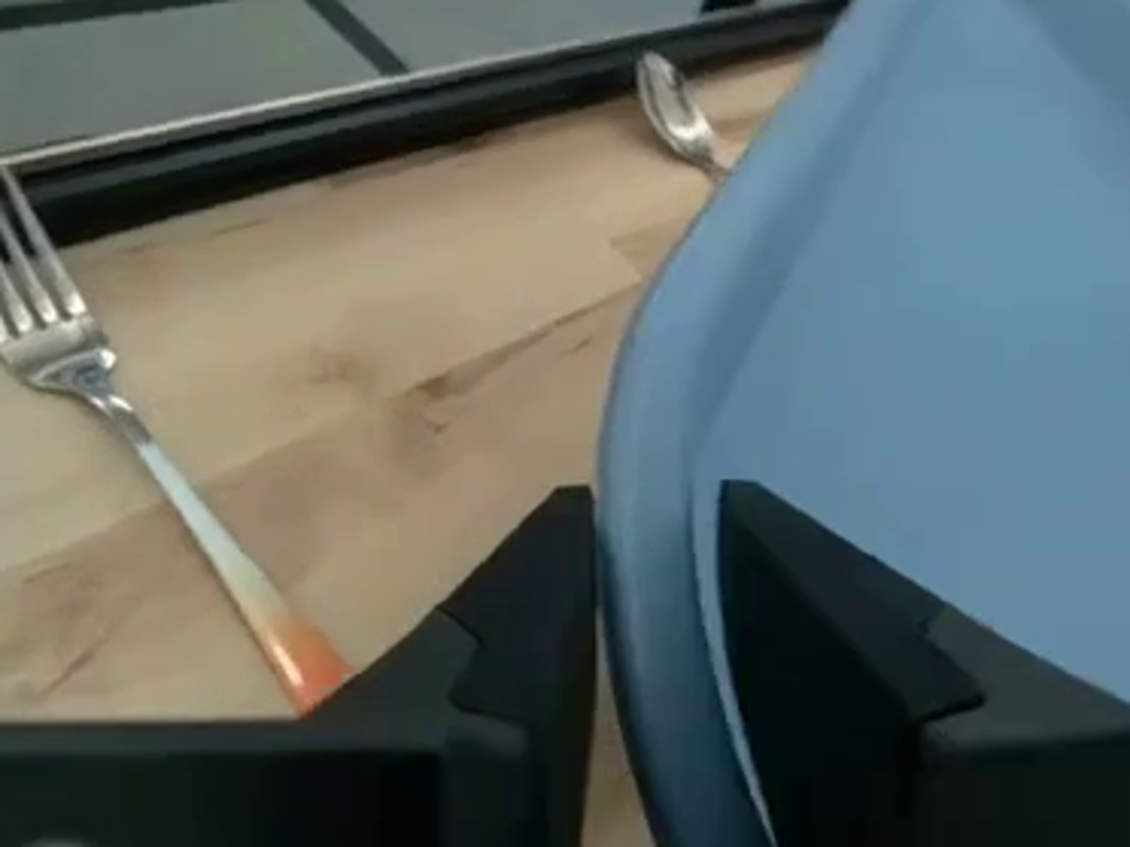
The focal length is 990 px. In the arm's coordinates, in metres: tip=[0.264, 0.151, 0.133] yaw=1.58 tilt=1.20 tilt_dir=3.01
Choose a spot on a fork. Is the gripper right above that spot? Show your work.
Fork: at (41, 332)
Going straight down, the gripper lands at: (656, 528)
Error right in the picture ≈ -0.117 m
Error up in the picture ≈ 0.138 m
Picture right, in the arm's axes = (cos(yaw), sin(yaw)) = (cos(1.58), sin(1.58)) = (-0.009, 1.000)
Picture up, in the arm's axes = (-sin(yaw), cos(yaw)) = (-1.000, -0.009)
Move = error right × picture right + error up × picture up = -0.117 × (-0.009, 1.000) + 0.138 × (-1.000, -0.009) = (-0.137, -0.118) m
New position = tip + move = (0.264, 0.151) + (-0.137, -0.118) = (0.127, 0.033) m
Distance to move = √((-0.137)² + (-0.118)²) = 0.181 m
Lined up (within 0.02 m)? 0.181 ≥ 0.02, so no
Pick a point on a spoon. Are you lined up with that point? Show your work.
Spoon: at (672, 104)
Going straight down, the gripper lands at: (656, 528)
Error right in the picture ≈ 0.080 m
Error up in the picture ≈ 0.335 m
Picture right, in the arm's axes = (cos(yaw), sin(yaw)) = (cos(1.58), sin(1.58)) = (-0.009, 1.000)
Picture up, in the arm's axes = (-sin(yaw), cos(yaw)) = (-1.000, -0.009)
Move = error right × picture right + error up × picture up = 0.080 × (-0.009, 1.000) + 0.335 × (-1.000, -0.009) = (-0.336, 0.077) m
New position = tip + move = (0.264, 0.151) + (-0.336, 0.077) = (-0.072, 0.228) m
Distance to move = √((-0.336)² + 0.077²) = 0.345 m
Lined up (within 0.02 m)? 0.345 ≥ 0.02, so no
